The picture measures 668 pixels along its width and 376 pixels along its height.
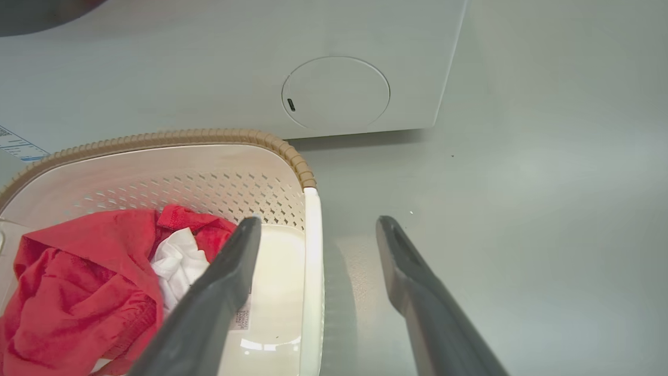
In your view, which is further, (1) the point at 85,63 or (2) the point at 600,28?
(2) the point at 600,28

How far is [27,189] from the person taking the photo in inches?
9.93

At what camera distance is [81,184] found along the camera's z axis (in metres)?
0.272

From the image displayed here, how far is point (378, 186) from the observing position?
359 mm

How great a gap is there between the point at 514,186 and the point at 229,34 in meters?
0.324

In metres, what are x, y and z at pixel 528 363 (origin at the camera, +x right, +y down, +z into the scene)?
(0.172, 0.154, 0.246)

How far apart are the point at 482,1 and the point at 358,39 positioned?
37.0 cm

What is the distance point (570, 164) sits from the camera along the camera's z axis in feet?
1.115

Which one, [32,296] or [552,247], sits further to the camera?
[552,247]

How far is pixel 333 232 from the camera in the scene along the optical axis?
334 mm

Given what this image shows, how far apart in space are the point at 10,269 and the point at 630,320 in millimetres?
554

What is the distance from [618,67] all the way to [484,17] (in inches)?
7.83

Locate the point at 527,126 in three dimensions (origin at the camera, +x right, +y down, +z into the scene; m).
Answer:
(0.237, -0.075, 0.374)

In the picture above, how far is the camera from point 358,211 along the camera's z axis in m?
0.345

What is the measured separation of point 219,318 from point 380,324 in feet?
0.796

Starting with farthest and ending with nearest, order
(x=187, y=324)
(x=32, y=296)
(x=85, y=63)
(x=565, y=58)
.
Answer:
(x=565, y=58) → (x=85, y=63) → (x=32, y=296) → (x=187, y=324)

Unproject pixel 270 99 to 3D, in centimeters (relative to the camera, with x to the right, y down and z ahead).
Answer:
(-6.6, -9.1, 31.9)

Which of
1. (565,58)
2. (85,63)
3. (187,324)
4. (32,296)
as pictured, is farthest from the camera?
(565,58)

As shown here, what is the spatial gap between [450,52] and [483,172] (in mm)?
141

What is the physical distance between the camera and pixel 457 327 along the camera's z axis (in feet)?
0.210

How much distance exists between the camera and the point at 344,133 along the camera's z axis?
37.0 centimetres

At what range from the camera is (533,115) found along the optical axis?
1.251 ft

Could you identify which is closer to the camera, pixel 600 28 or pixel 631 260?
pixel 631 260
